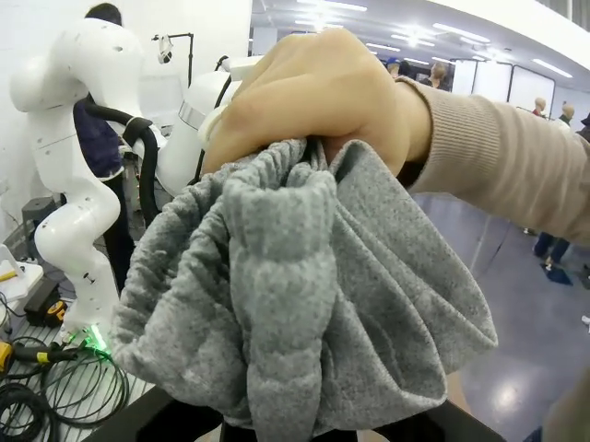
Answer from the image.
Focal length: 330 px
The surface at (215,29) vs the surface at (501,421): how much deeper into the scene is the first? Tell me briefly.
Just about 200 cm.
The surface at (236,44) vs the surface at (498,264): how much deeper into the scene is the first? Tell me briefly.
Just about 76 cm.
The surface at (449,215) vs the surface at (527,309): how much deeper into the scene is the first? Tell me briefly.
Just about 147 cm.
